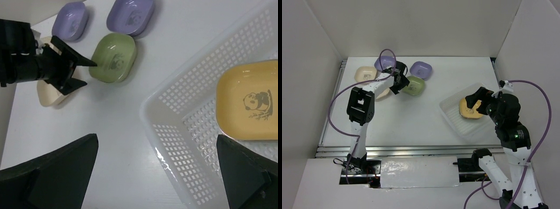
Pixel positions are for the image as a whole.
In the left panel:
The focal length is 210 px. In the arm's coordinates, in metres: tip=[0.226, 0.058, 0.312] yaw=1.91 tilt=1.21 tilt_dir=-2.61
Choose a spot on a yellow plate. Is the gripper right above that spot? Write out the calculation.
Yellow plate: pixel (262, 100)
Spot straight below the gripper: (232, 162)
Offset right in the image ≈ 0.068 m
Offset up in the image ≈ 0.105 m
Image right, in the arm's axes = (cos(yaw), sin(yaw)) = (cos(1.91), sin(1.91)) = (-0.333, 0.943)
Image up, in the arm's axes = (-sin(yaw), cos(yaw)) = (-0.943, -0.333)
Move = offset right × image right + offset up × image up = 0.068 × (-0.333, 0.943) + 0.105 × (-0.943, -0.333) = (-0.122, 0.029) m
Goal = tip + move = (0.226, 0.058) + (-0.122, 0.029) = (0.104, 0.087) m
Length of the move = √((-0.122)² + 0.029²) = 0.125 m
Lined up (within 0.02 m)? 0.125 ≥ 0.02, so no
